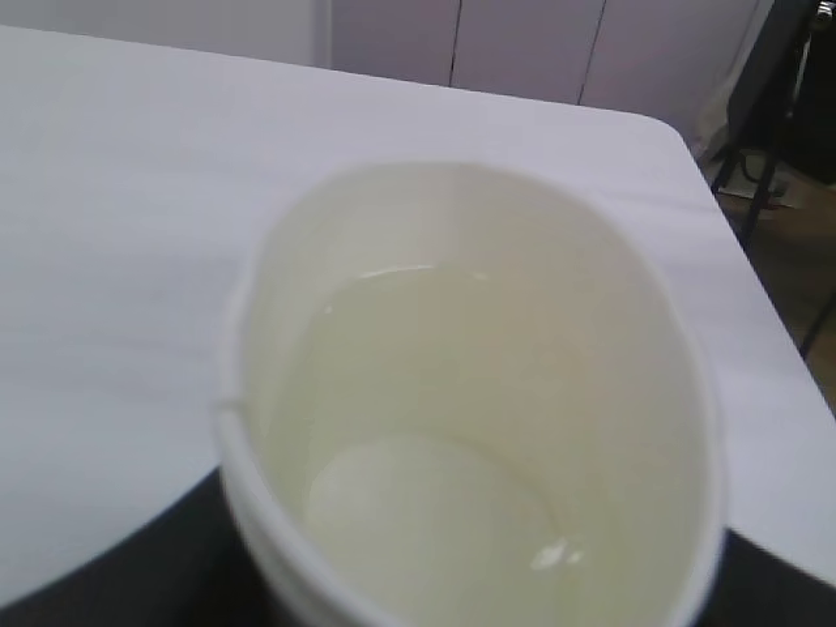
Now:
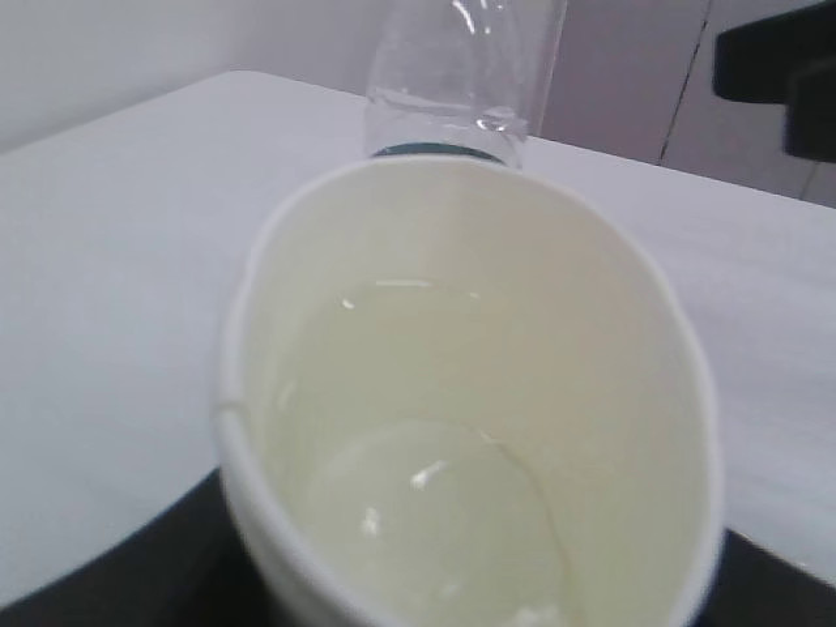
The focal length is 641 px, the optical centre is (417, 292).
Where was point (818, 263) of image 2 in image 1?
[534, 162]
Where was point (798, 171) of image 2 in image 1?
[574, 72]
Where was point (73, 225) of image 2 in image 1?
out of view
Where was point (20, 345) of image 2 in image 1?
out of view
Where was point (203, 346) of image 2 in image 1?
out of view
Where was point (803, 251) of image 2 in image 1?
[522, 152]
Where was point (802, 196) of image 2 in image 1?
[580, 95]
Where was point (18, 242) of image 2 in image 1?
out of view
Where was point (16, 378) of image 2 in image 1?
out of view
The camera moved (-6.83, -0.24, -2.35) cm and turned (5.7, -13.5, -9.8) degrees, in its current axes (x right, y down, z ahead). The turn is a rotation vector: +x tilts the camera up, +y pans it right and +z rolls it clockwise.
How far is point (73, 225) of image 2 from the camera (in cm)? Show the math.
Same point in image 1: out of view, so can't triangulate
Depth ~ 32.9 cm
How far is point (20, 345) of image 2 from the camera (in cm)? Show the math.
Same point in image 1: out of view, so can't triangulate
Depth ~ 25.4 cm
